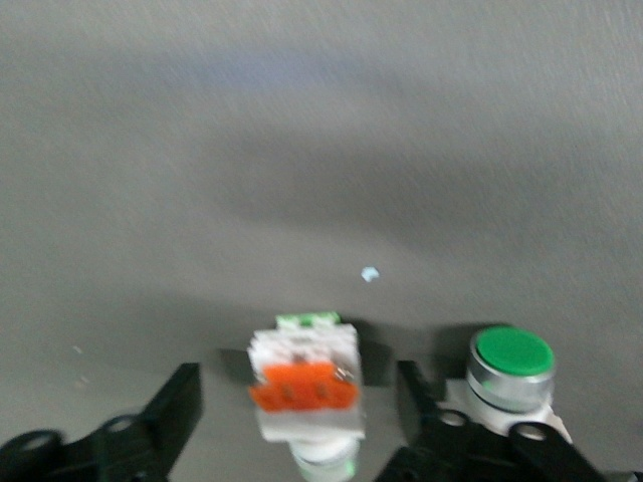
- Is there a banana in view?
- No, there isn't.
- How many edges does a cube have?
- Twelve edges
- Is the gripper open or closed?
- The gripper is open.
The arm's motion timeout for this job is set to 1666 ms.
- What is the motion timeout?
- The motion timeout is 1666 ms.
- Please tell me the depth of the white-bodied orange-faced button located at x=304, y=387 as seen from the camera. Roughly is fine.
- 13 cm.
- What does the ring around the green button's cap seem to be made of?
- Shiny metal
